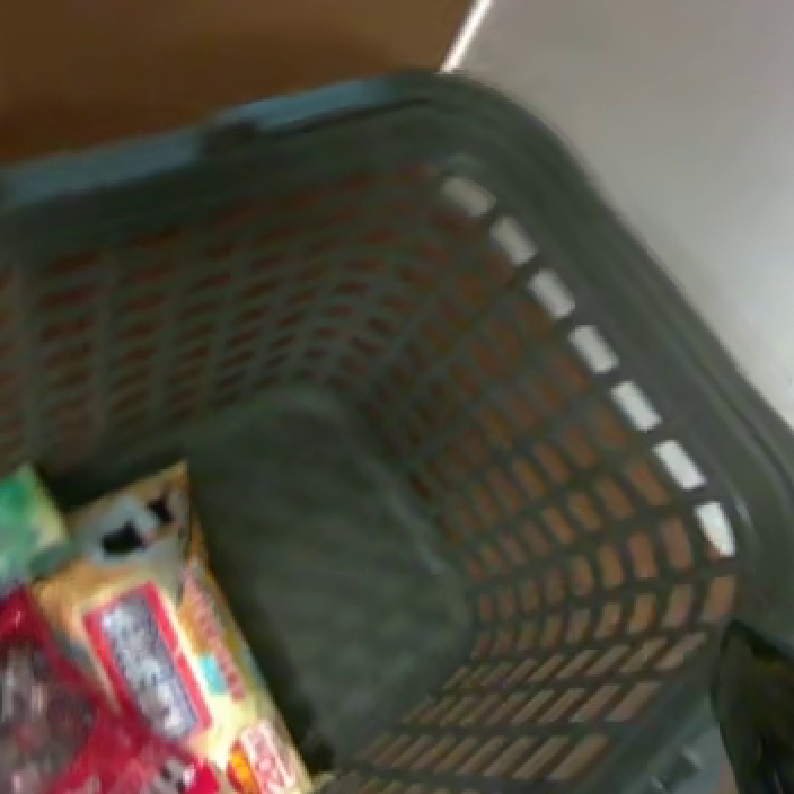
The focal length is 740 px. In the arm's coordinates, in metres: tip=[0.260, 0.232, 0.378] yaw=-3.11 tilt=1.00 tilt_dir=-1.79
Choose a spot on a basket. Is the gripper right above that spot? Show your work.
Basket: pixel (325, 294)
Going straight down, the gripper lands at: (119, 760)
Error right in the picture ≈ 0.077 m
Error up in the picture ≈ 0.258 m
Picture right, in the arm's axes = (cos(yaw), sin(yaw)) = (cos(-3.11), sin(-3.11)) = (-1.000, -0.032)
Picture up, in the arm's axes = (-sin(yaw), cos(yaw)) = (0.032, -1.000)
Move = error right × picture right + error up × picture up = 0.077 × (-1.000, -0.032) + 0.258 × (0.032, -1.000) = (-0.069, -0.260) m
Goal = tip + move = (0.260, 0.232) + (-0.069, -0.260) = (0.191, -0.028) m
Distance to move = √((-0.069)² + (-0.260)²) = 0.269 m
Lined up (within 0.02 m)? 0.269 ≥ 0.02, so no
